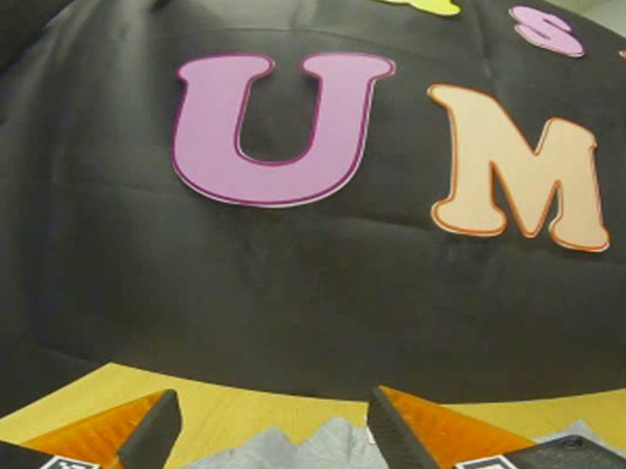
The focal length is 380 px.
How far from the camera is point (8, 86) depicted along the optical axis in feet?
1.607

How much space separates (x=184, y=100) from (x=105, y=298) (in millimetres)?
405

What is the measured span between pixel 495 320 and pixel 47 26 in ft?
3.561

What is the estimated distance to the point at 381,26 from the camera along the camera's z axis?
1.979 ft

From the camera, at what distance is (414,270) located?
1.841ft

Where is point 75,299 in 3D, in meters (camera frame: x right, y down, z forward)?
(-0.399, 0.120, 0.533)

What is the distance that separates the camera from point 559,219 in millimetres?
567

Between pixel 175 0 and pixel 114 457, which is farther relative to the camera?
pixel 175 0

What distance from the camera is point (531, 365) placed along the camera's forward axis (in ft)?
1.815

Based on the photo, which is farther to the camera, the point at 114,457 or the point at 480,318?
the point at 480,318

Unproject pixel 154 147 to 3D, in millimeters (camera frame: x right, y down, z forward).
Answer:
(-260, -170, 569)

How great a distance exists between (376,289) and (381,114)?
313mm

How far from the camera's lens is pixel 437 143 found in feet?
1.877

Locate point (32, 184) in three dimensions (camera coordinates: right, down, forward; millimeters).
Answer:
(-487, -110, 519)

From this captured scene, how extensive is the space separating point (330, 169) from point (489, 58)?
17.66 inches

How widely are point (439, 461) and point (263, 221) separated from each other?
19.64 inches

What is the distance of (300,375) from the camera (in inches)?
22.08

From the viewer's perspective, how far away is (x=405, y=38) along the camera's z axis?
1.973ft

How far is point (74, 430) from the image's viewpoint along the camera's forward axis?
0.086 m

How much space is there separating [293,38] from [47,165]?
509 mm
